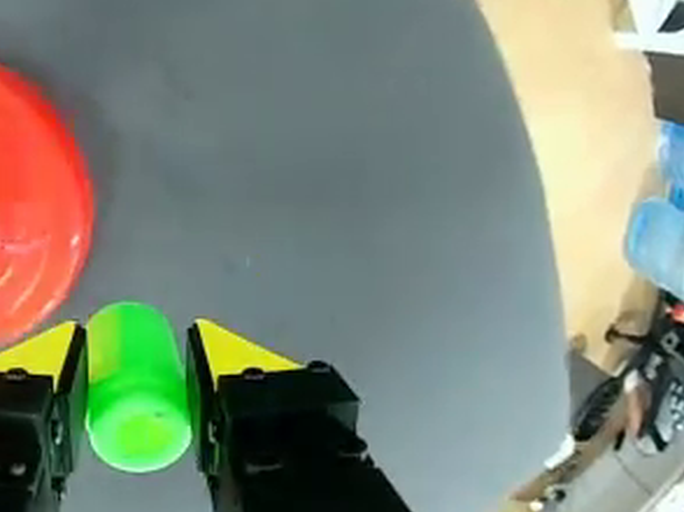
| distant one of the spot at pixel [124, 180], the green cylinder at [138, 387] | spot at pixel [124, 180] |
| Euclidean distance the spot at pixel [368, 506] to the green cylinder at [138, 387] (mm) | 64 |
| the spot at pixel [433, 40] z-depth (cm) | 27.2 |
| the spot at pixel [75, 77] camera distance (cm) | 20.5 |
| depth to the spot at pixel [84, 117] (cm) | 21.5 |
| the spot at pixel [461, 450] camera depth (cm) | 45.5 |
